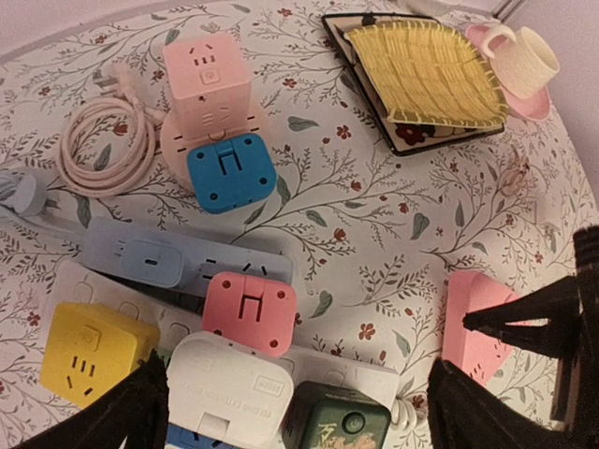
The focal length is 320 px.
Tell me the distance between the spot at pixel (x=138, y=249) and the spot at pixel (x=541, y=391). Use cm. I'd say 49.2 centimeters.
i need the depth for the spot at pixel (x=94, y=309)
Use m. Somewhere near 0.167 meters.
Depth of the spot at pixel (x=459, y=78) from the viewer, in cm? It's 36.9 centimeters away.
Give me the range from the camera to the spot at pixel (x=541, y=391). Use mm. I'd say 298 millimeters.
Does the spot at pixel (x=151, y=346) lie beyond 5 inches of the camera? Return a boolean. true
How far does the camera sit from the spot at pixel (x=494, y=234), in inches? It's roughly 13.2 inches from the lens.
